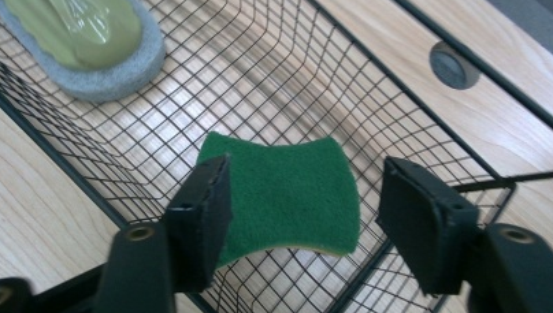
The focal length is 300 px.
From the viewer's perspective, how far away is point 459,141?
15.5 cm

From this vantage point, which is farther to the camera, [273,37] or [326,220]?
[273,37]

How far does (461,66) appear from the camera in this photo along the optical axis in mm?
275

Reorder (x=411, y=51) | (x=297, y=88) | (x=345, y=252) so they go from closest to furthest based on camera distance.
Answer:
1. (x=345, y=252)
2. (x=297, y=88)
3. (x=411, y=51)

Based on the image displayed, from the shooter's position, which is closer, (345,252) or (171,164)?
(345,252)

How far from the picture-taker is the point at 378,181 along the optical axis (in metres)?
0.221

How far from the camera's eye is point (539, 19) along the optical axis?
1.082 meters

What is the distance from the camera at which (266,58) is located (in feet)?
0.765

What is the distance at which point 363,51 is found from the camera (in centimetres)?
15.8

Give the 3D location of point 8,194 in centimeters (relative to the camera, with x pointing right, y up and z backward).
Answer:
(-16.8, -2.4, -18.8)

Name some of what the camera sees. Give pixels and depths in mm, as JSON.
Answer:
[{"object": "round grey grommet", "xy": [453, 64], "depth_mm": 276}, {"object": "yellow underside", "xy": [285, 193], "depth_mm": 168}]

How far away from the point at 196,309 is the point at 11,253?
0.380ft

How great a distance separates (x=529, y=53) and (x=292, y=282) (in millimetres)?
298

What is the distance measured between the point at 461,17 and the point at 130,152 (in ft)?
1.010

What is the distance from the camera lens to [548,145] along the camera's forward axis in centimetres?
25.1

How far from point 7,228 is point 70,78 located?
0.100 metres

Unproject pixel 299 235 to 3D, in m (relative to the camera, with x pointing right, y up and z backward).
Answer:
(0.012, -0.043, -0.160)

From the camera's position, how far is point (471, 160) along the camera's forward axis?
0.237 metres
